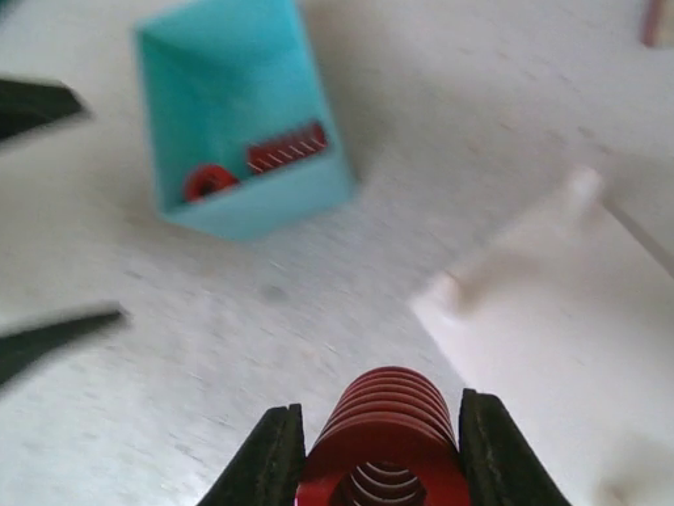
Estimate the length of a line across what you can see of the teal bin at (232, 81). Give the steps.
True size: about 15.3 cm
Opposite edges: (195, 1), (267, 230)
Apparent size = sqrt((267 - 195)^2 + (230 - 1)^2) = 240 px
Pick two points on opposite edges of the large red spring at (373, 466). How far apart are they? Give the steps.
True size: about 2.6 cm
Opposite edges: (304, 466), (459, 466)
Apparent size = 459 - 304 = 155 px
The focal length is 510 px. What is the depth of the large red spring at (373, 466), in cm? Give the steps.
Depth = focal length * true size / apparent size = 510 * 2.6 / 155 = 8.6 cm
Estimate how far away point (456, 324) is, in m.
0.291
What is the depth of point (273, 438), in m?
0.075
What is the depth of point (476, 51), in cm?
34.2
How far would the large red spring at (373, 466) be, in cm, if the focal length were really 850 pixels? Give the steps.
Depth = focal length * true size / apparent size = 850 * 2.6 / 155 = 14.3 cm
